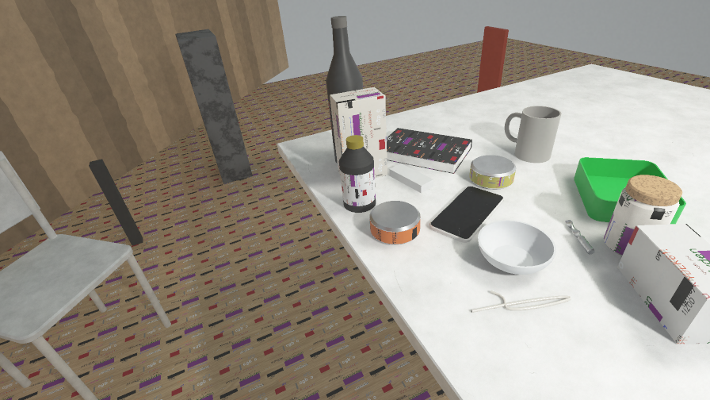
From the camera's viewpoint, the farther of the can seen at (395, 222) and the box seen at (362, 121) is the box.
From the camera's viewpoint, the farther of the book seen at (427, 149) and the bowl seen at (516, 247) is the book.
From the camera's viewpoint, the farther of the spot at pixel (528, 128) and the spot at pixel (282, 230) is the spot at pixel (282, 230).
From the camera's viewpoint, the farther of the spot at pixel (545, 383) and the spot at pixel (22, 386) is the spot at pixel (22, 386).
From the camera's viewpoint, the farther of the spot at pixel (507, 337) and the spot at pixel (417, 193) is the spot at pixel (417, 193).
